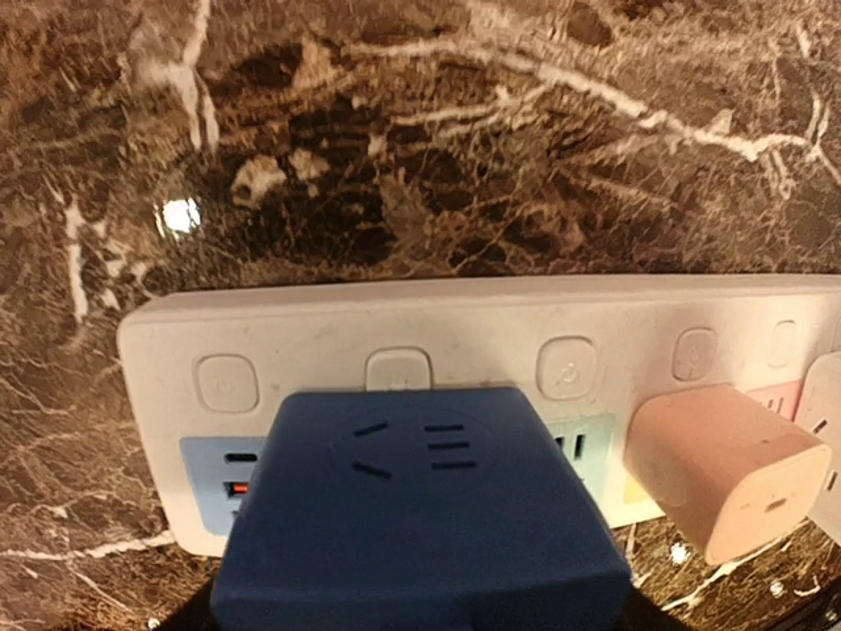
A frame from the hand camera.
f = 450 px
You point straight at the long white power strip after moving 43 millimetres to the right and 37 millimetres up.
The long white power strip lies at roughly 106 millimetres from the camera.
